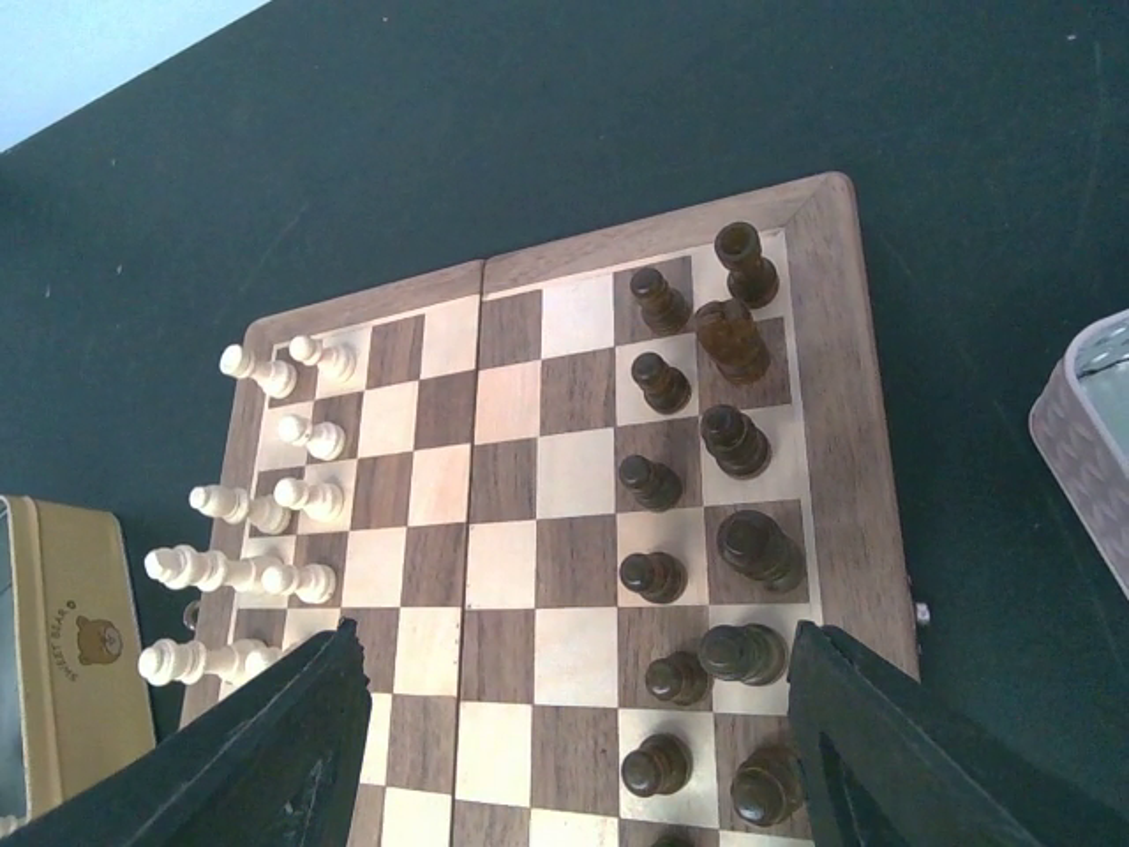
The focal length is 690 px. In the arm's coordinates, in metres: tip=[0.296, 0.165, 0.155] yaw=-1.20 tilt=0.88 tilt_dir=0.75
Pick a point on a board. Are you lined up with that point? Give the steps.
Board: at (496, 410)
Going straight down, the gripper lands at: (711, 670)
Gap right in the image: about -0.087 m
Gap up in the image: about 0.094 m
Image right, in the arm's axes = (cos(yaw), sin(yaw)) = (cos(-1.20), sin(-1.20)) = (0.362, -0.932)
Image up, in the arm's axes = (-sin(yaw), cos(yaw)) = (0.932, 0.362)
Move = gap right * image right + gap up * image up = -0.087 * (0.362, -0.932) + 0.094 * (0.932, 0.362) = (0.056, 0.115) m
New position = tip + move = (0.296, 0.165) + (0.056, 0.115) = (0.352, 0.280) m
Length of the move = sqrt(0.056^2 + 0.115^2) = 0.128 m
Lined up (within 0.02 m)? 0.128 >= 0.02, so no
